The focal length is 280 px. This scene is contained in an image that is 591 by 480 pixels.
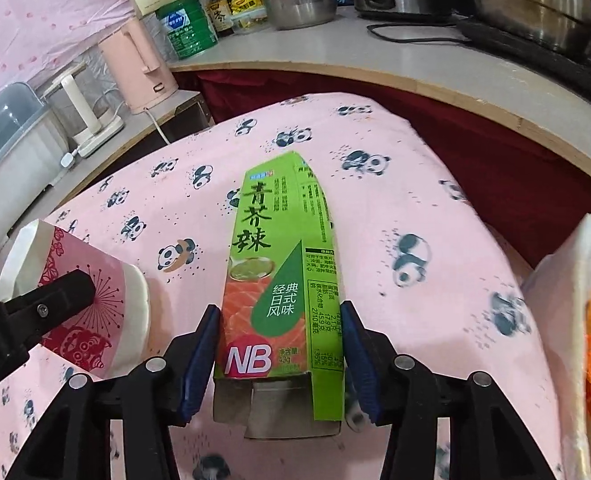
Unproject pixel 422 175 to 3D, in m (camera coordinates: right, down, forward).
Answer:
(0.091, -0.046, 0.180)

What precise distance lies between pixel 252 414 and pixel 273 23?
2.433 feet

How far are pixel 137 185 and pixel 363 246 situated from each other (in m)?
0.27

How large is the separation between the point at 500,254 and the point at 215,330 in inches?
6.42

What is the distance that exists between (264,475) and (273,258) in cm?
11.2

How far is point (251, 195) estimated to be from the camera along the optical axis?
0.17 metres

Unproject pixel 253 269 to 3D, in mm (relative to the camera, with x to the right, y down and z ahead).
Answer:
(-20, 14, 130)

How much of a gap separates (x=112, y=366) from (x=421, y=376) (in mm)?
143

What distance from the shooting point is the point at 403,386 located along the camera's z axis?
0.07m

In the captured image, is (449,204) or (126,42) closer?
(449,204)

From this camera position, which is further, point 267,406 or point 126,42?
point 126,42

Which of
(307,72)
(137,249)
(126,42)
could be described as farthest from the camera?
(126,42)

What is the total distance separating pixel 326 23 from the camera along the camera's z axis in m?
0.50

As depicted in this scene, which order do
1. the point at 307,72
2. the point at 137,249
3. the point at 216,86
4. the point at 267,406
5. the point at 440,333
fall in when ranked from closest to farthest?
the point at 267,406 → the point at 440,333 → the point at 137,249 → the point at 307,72 → the point at 216,86

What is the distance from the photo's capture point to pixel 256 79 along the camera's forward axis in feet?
1.54

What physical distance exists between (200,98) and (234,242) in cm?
54.0

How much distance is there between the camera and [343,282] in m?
0.15

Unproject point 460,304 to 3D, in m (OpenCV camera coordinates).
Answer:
(0.088, 0.034, 0.125)

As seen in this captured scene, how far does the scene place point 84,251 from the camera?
117 mm

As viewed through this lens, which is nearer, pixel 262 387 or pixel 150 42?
pixel 262 387

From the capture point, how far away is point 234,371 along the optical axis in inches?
3.93

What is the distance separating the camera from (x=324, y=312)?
4.43 inches

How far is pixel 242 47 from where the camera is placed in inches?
19.44
